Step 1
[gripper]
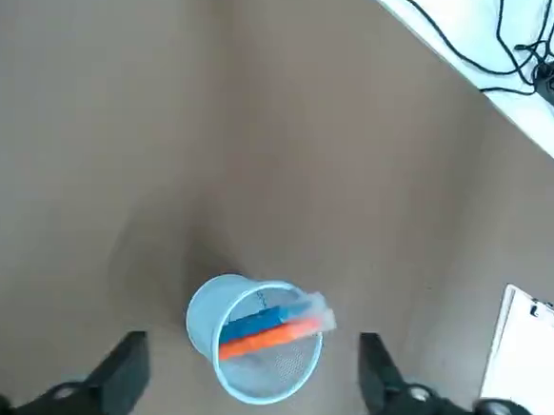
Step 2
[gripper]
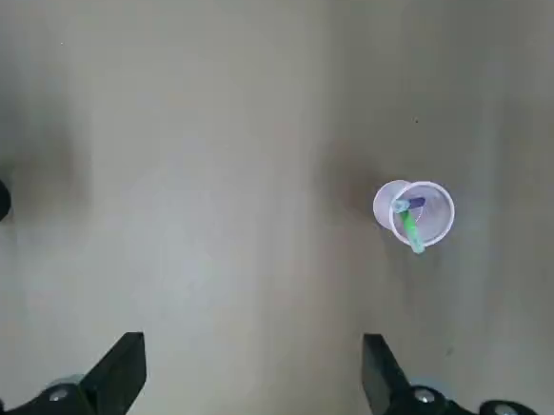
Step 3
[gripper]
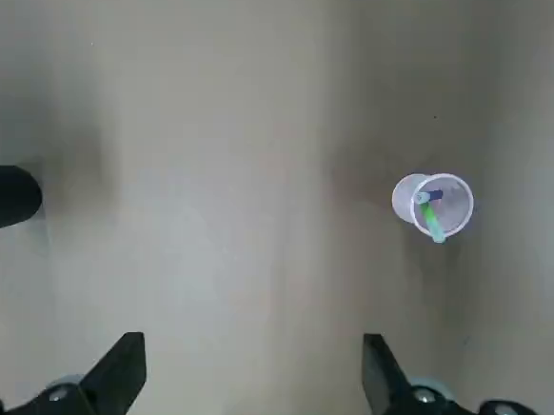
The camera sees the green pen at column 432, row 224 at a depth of 20.8 inches.
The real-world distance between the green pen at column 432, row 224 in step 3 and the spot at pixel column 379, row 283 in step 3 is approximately 6.3 inches.
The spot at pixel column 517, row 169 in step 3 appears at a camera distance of 24.1 inches.
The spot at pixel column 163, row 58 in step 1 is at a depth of 13.6 inches.
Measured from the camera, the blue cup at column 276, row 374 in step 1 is 12.0 inches away.
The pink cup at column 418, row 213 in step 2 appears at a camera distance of 22.3 inches.
